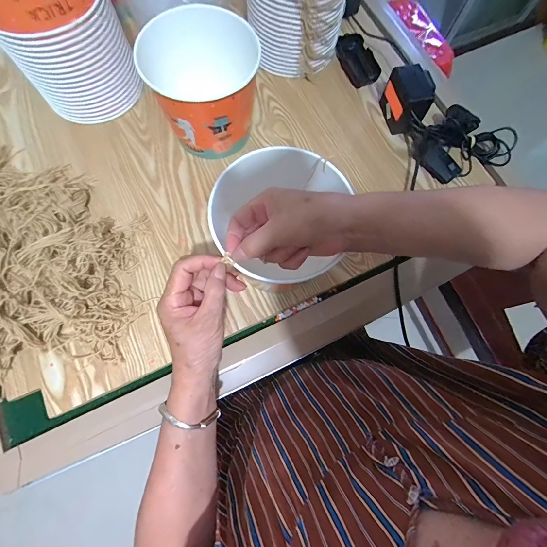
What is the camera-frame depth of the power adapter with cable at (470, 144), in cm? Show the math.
Edges: (411, 137), (518, 137)
Actual size across the view ≈ 18.2 cm
Apparent size = 518 − 411 = 107 px
Focal length ≈ 290 px
Depth = focal length × actual size ÷ apparent size = 290 × 18.2 ÷ 107 = 49.3 cm
